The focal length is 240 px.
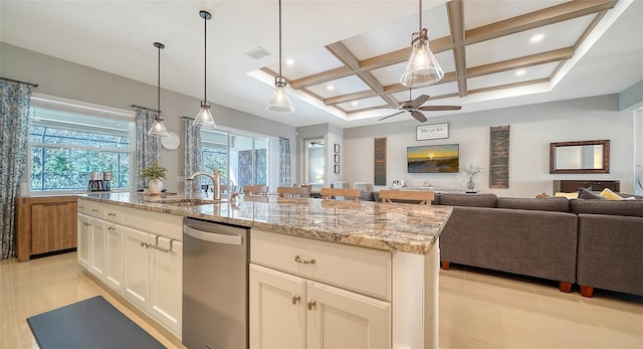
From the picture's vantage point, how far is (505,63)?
13.0 ft

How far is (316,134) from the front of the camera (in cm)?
732

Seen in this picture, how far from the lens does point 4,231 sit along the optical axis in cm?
306

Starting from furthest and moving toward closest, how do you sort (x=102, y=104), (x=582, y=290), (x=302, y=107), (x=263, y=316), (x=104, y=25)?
(x=302, y=107), (x=102, y=104), (x=104, y=25), (x=582, y=290), (x=263, y=316)

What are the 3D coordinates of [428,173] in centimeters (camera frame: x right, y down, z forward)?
(288, -3, 657)

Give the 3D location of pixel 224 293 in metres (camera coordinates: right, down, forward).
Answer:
(-0.48, 0.59, 1.21)

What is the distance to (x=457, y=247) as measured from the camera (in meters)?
2.79

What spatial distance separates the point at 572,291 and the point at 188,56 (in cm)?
520

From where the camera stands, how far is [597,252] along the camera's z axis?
2160mm

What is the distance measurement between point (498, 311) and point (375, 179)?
215 inches

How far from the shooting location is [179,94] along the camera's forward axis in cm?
478

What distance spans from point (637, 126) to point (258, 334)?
7.30 metres

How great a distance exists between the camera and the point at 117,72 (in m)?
3.91

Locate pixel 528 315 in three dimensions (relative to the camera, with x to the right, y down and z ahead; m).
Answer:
(1.65, 1.12, 1.94)

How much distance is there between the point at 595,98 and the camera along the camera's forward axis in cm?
486

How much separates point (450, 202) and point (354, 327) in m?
2.43

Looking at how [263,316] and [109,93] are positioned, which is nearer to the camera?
[263,316]

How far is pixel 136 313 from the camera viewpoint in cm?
191

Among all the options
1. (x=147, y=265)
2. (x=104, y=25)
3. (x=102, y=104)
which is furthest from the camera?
(x=102, y=104)

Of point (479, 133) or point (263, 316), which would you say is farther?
point (479, 133)

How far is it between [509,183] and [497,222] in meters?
3.98

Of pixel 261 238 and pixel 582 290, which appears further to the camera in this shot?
pixel 582 290

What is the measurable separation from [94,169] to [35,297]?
2.44 metres
